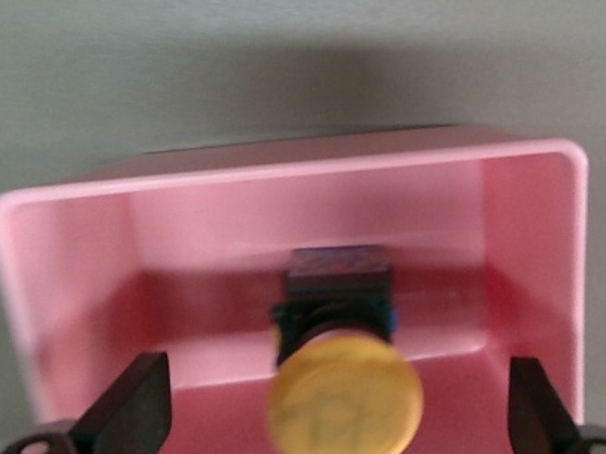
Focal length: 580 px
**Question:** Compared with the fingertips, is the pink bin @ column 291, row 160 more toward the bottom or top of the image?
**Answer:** Top.

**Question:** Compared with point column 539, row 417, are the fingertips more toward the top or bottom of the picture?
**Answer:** Top.

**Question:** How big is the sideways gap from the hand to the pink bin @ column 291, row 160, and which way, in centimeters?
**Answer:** Left by 1.4 cm.

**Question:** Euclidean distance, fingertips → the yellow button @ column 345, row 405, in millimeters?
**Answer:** 28 mm.

